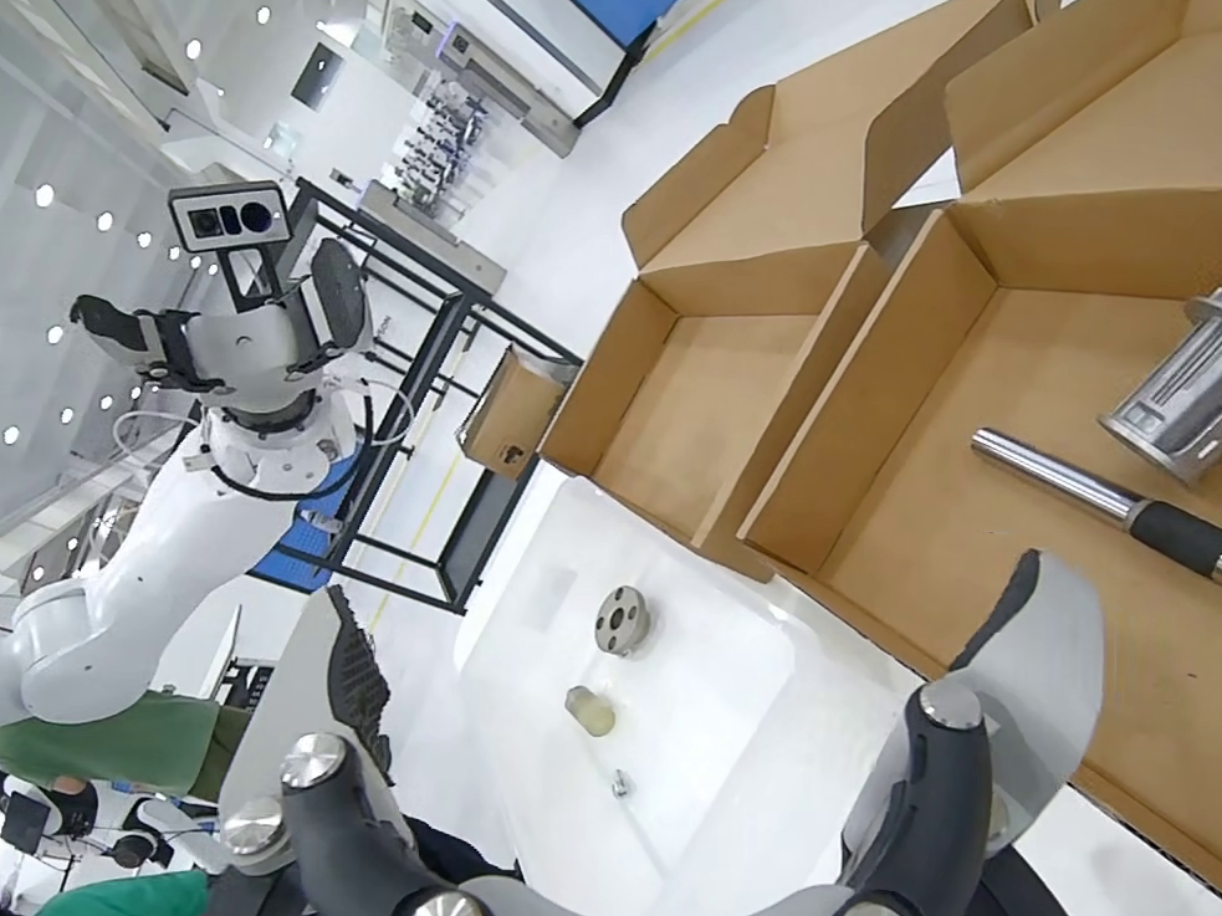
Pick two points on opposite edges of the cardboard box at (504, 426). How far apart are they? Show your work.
True size ≈ 30.2 cm
Endpoints: (483, 465), (541, 358)
Size in pixels = √((541 − 483)² + (465 − 358)²) = 122 px
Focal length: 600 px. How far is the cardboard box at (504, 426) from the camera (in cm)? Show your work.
Distance = focal length × true size / size in pixels = 600 × 30.2 / 122 = 148.5 cm
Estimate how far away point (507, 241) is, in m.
4.37
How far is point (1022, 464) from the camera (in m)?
0.28
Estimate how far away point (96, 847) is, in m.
2.35
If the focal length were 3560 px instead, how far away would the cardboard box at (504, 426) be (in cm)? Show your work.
Distance = focal length × true size / size in pixels = 3560 × 30.2 / 122 = 881.2 cm
